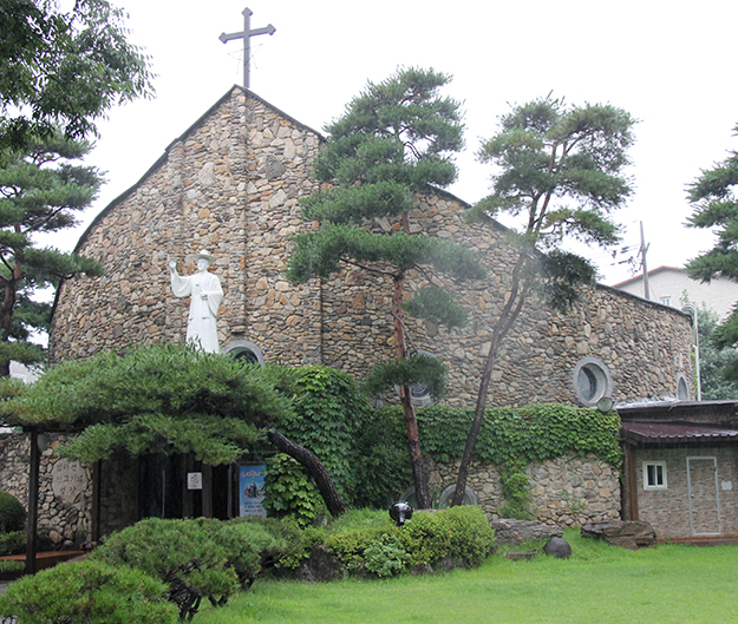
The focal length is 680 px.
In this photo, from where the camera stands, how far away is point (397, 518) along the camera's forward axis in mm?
10375

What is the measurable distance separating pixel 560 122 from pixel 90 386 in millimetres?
10391

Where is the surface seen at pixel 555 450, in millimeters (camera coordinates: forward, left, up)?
(14047, -3839, -2843)

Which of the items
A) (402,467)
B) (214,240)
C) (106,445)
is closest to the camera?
(106,445)

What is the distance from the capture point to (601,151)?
46.1ft

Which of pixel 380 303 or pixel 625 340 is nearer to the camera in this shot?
pixel 380 303

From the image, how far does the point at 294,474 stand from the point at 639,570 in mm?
5710

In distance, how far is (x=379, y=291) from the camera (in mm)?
15664

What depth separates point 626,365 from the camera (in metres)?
18.5

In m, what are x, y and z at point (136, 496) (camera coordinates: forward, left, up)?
(14.52, 4.95, -3.92)

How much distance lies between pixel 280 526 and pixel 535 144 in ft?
29.3

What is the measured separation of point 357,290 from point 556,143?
5.34 meters

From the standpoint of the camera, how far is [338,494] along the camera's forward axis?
11297 millimetres

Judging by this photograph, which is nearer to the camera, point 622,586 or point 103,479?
point 622,586

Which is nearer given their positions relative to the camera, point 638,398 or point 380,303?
point 380,303

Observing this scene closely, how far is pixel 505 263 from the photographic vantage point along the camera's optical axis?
1666cm

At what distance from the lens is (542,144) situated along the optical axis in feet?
45.3

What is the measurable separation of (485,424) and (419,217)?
518 cm

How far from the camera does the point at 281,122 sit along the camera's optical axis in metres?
16.6

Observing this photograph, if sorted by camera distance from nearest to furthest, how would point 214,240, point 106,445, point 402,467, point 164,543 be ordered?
point 164,543 < point 106,445 < point 402,467 < point 214,240

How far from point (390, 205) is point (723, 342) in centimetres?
843

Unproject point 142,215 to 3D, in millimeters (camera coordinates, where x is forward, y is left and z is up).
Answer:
(17609, 5848, 2498)

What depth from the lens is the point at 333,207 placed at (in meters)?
13.2
